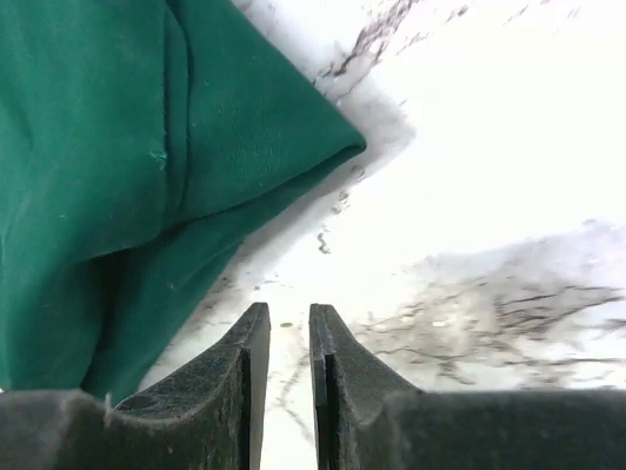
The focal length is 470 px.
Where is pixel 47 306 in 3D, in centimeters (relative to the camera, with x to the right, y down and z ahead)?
(-9.9, 2.7, 17.0)

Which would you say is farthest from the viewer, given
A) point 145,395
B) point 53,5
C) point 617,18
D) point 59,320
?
point 59,320

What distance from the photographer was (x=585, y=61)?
143mm

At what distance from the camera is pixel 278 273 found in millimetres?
220

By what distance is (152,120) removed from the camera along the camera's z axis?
0.506ft

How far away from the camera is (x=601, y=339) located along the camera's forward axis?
0.15 m

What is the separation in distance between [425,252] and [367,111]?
59 mm

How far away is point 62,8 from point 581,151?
0.18 m

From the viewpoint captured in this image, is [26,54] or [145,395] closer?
[145,395]

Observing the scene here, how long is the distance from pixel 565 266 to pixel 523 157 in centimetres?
4.0

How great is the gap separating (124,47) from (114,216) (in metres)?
0.06

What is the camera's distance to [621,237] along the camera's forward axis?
14.7 cm

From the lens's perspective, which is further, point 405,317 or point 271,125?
point 405,317

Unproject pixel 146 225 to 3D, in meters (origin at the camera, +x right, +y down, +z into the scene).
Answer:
(-0.060, -0.003, 0.167)

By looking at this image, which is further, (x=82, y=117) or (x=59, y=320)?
(x=59, y=320)

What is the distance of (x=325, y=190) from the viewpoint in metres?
0.20

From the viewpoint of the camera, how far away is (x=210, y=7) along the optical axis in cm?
16.3

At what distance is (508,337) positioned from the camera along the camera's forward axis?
17.1 centimetres

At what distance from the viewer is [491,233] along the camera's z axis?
0.17 m

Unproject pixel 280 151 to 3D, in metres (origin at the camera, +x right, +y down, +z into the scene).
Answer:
(-0.011, -0.028, 0.159)

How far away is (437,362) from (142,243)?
0.420ft

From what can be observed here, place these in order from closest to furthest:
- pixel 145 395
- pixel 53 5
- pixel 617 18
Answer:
pixel 145 395, pixel 617 18, pixel 53 5

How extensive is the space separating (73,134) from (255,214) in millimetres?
69
